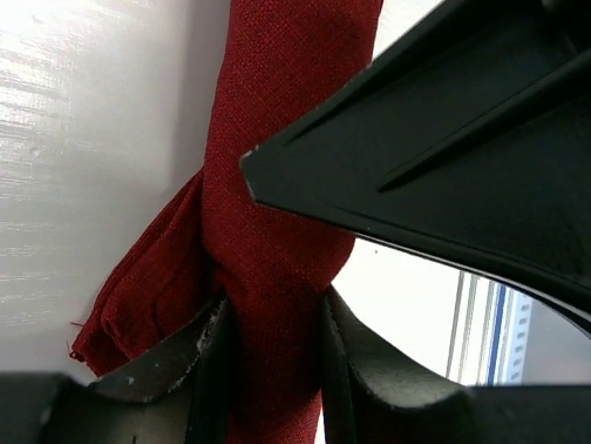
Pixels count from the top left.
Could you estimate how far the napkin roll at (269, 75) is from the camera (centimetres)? 12.0 centimetres
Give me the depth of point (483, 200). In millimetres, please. 93 millimetres
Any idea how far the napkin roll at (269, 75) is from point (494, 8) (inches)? 2.1 inches
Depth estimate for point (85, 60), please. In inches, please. 4.4 inches
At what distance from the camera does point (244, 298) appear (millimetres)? 122 millimetres
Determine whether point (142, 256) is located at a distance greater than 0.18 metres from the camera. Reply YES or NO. NO
